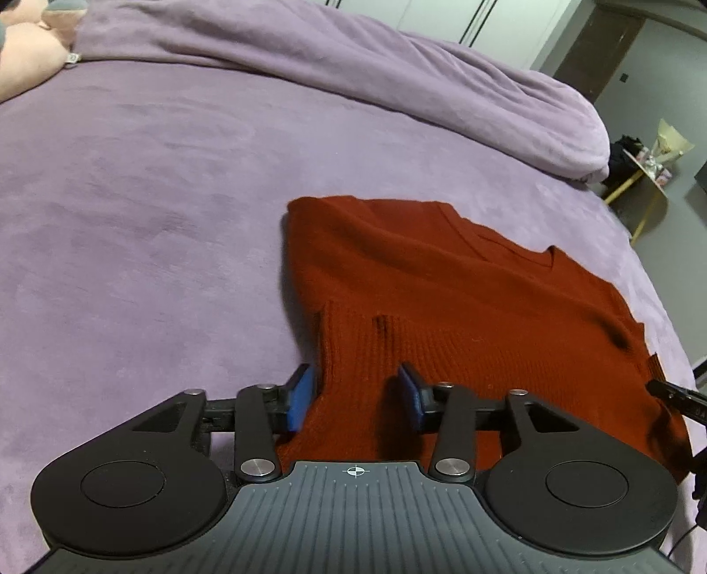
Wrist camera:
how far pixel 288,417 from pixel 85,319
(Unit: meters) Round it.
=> 0.15m
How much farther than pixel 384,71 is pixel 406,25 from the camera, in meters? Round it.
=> 0.92m
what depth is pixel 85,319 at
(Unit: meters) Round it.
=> 0.15m
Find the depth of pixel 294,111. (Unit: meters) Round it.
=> 0.39m
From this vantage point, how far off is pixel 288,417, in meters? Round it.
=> 0.10m
